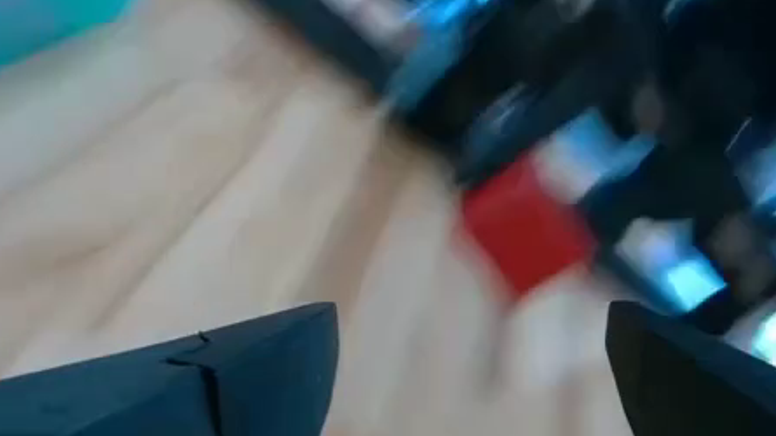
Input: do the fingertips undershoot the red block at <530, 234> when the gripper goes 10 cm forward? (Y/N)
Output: N
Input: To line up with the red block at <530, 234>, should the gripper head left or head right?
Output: right
